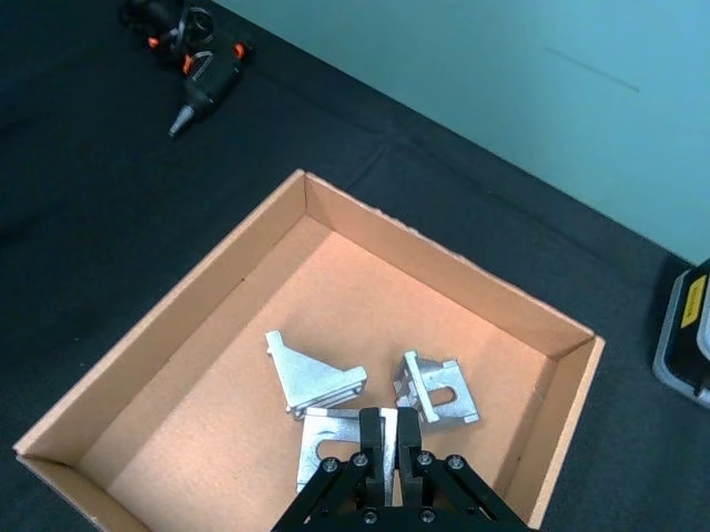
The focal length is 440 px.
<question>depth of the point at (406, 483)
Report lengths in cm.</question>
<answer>13.5</answer>
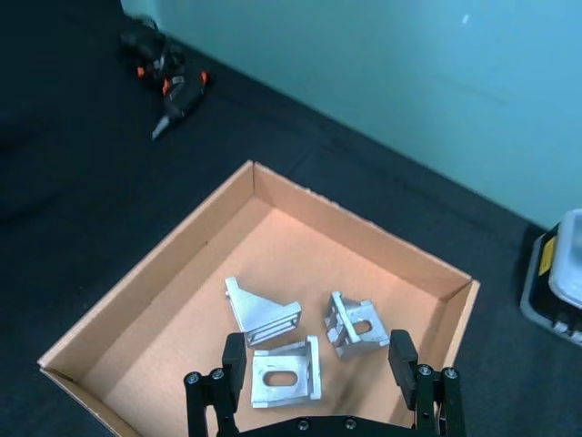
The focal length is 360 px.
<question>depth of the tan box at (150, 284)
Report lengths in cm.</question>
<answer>25.4</answer>
